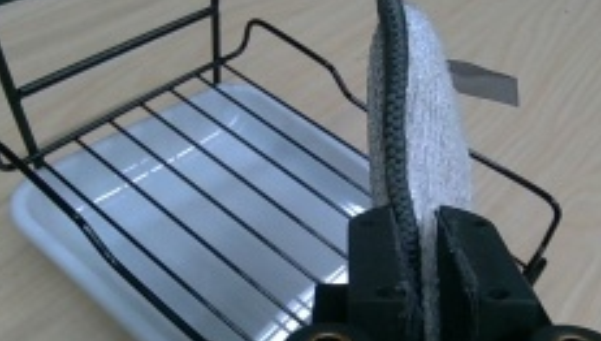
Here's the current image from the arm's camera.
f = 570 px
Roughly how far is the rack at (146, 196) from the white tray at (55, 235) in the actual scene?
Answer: approximately 4.4 centimetres
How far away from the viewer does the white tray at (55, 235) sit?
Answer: approximately 23.3 centimetres
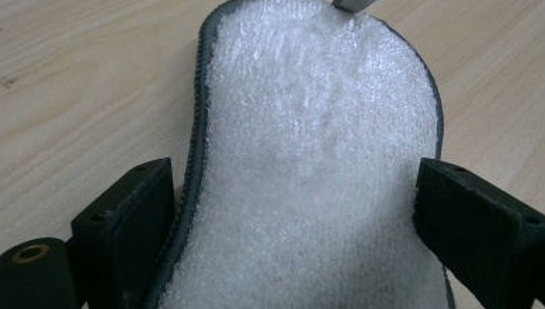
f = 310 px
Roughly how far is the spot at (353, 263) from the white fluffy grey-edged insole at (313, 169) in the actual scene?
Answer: approximately 2.8 centimetres
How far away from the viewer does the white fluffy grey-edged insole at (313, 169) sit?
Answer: approximately 9.1 centimetres
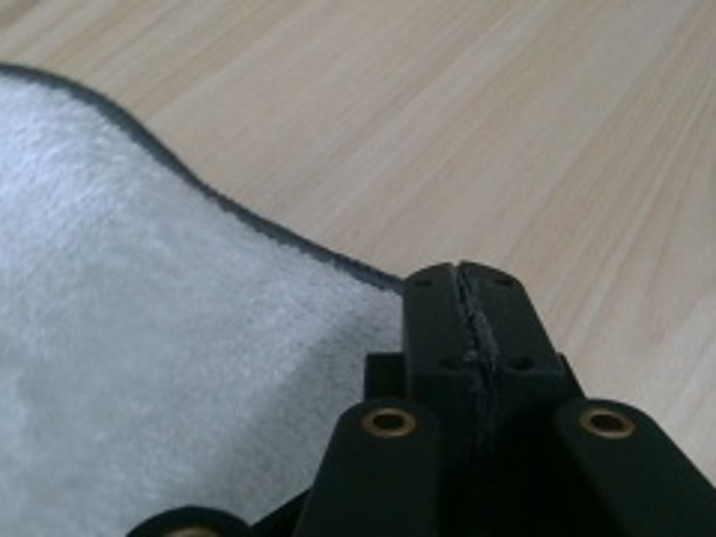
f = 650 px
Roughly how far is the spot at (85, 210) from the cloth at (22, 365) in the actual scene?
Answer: approximately 3.5 centimetres
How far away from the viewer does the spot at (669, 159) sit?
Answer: approximately 16.6 centimetres
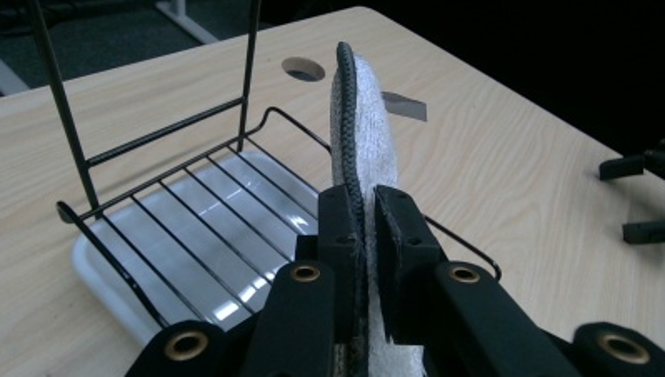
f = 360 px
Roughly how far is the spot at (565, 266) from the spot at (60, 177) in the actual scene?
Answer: approximately 39.3 centimetres
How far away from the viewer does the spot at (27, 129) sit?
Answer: approximately 25.1 centimetres
